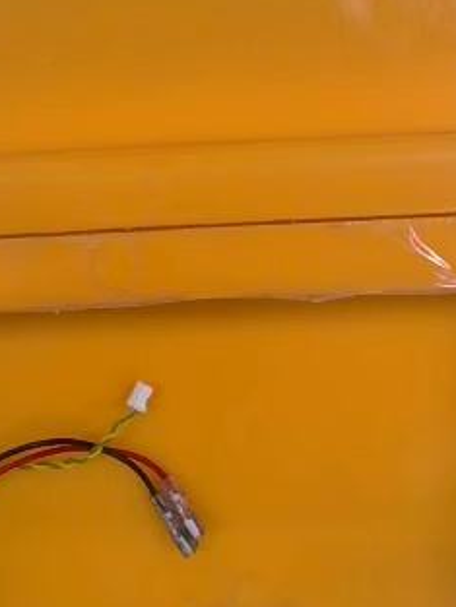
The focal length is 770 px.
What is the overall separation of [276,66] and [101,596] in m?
0.172

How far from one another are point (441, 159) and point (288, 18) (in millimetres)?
79

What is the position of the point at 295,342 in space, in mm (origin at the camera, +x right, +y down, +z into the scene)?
(20, 12, 237)

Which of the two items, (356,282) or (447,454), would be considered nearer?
(356,282)

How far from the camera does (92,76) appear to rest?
0.221 m

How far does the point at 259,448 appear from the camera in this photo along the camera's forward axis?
240 millimetres

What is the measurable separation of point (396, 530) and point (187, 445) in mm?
75

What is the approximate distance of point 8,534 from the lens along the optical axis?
0.777 feet

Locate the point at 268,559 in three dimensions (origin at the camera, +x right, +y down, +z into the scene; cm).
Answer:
(1.4, 8.4, 24.6)

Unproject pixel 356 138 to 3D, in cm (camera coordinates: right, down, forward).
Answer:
(3.6, -4.6, 23.0)

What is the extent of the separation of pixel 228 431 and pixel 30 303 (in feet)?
0.311

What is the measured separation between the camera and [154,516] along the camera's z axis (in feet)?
0.788

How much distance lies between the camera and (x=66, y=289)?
164 millimetres

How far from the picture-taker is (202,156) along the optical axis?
16.6cm

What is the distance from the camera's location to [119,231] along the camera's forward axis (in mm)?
163

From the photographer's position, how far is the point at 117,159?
164mm

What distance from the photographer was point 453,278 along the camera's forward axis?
0.170m

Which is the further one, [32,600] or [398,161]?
[32,600]

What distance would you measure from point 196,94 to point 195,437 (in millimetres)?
101

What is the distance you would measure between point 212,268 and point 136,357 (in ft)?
0.247
